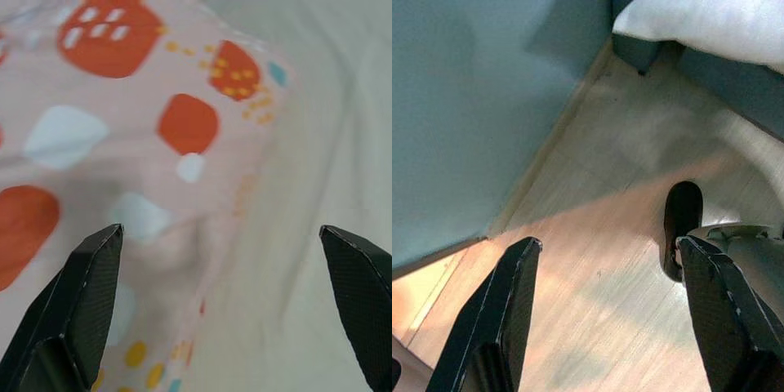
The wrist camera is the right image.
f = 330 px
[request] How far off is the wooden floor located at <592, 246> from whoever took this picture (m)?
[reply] about 0.66 m
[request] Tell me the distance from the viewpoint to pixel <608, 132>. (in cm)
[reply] about 65 cm
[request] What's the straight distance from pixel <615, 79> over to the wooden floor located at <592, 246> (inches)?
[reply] about 13 in
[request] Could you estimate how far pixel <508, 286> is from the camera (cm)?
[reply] about 8 cm
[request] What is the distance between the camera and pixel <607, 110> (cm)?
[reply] about 65 cm
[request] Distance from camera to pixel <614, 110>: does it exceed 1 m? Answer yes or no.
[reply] no
